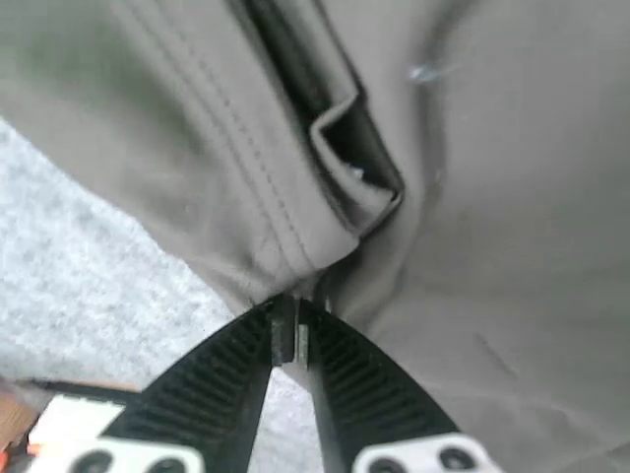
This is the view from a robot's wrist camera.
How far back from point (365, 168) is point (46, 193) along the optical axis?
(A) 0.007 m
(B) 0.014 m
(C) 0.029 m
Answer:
C
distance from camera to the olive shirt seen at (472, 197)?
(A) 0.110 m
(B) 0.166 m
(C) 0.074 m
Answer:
A
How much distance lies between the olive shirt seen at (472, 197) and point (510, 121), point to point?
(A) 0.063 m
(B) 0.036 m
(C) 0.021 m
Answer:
C
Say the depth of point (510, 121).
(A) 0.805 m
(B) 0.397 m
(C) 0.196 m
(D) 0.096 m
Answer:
D
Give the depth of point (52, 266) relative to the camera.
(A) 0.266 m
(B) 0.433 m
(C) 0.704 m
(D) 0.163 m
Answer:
D
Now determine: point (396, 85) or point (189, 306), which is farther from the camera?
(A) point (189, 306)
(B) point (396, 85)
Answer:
A
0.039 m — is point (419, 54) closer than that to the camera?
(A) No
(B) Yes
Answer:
A
